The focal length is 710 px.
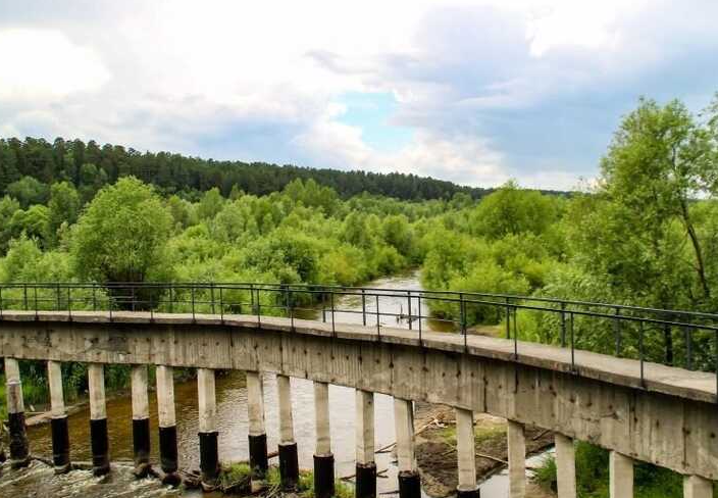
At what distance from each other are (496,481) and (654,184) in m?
10.1

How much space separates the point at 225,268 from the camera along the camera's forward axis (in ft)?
169

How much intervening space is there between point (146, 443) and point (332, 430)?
22.7 ft

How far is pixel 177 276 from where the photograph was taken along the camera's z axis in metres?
43.2

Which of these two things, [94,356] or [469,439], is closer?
[469,439]

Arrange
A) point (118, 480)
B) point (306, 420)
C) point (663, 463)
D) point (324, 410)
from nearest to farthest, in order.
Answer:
point (663, 463) → point (324, 410) → point (118, 480) → point (306, 420)

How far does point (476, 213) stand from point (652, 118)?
52.6 m

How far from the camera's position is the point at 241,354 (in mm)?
21307

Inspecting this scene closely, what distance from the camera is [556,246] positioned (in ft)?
203

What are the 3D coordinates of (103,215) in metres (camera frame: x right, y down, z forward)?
(-14.77, -1.91, 40.80)

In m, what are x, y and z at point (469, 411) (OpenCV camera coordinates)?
(2.53, 3.73, 16.25)

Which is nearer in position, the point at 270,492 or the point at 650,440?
the point at 650,440

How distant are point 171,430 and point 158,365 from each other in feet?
6.80

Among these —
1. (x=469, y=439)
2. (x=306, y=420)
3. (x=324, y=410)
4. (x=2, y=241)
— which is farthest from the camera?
(x=2, y=241)

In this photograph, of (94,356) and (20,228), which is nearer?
(94,356)

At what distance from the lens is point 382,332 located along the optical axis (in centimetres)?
1792

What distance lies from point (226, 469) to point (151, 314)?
545cm

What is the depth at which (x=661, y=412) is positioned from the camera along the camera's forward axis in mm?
12782

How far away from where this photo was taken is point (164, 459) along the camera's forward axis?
22384 millimetres

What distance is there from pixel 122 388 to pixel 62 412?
10.4 metres

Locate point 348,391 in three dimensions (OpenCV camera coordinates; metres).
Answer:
(-0.48, 6.36, 31.61)

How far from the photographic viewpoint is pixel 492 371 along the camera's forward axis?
624 inches

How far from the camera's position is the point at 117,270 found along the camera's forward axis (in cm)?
4029
